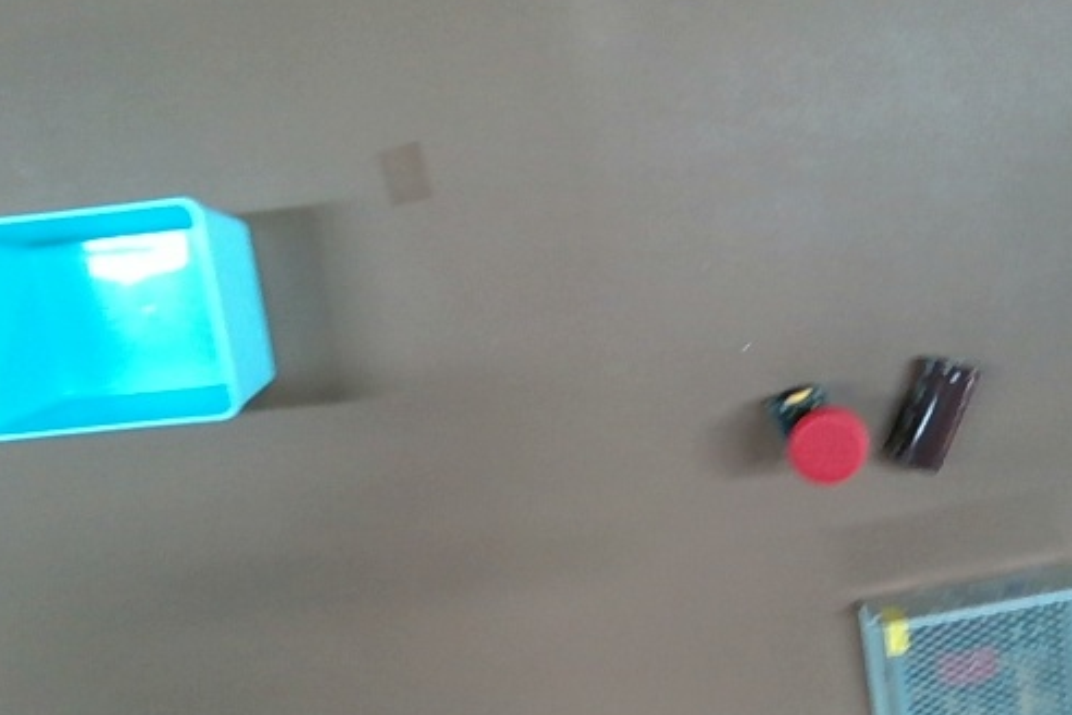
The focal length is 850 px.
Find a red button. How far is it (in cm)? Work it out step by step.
Location: (826, 447)
Edge pixels: (789, 444), (868, 444)
Apparent size = 868 − 789 = 79 px
Real size ≈ 3.9 cm
Depth = focal length × real size / apparent size = 850 × 3.9 / 79 = 42.0 cm
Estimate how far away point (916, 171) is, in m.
0.451
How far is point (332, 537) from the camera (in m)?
0.512
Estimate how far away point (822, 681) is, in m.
0.529
